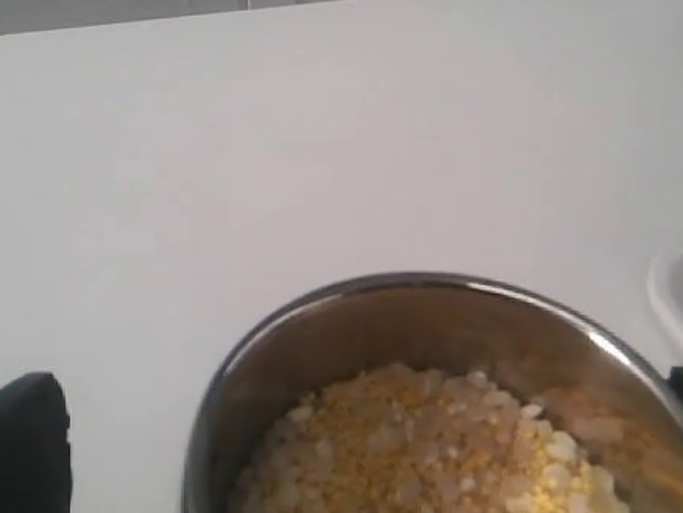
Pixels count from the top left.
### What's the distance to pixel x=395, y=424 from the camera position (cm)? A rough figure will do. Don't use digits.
Twelve centimetres.

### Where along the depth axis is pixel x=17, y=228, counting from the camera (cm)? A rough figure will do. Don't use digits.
Twenty-six centimetres.

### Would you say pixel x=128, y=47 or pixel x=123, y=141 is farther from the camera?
Pixel x=128, y=47.

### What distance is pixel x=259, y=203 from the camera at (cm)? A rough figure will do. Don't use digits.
Twenty-seven centimetres.

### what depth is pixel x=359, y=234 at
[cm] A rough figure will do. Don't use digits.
Twenty-six centimetres.

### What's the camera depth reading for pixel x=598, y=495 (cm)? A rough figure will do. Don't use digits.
Eleven centimetres.

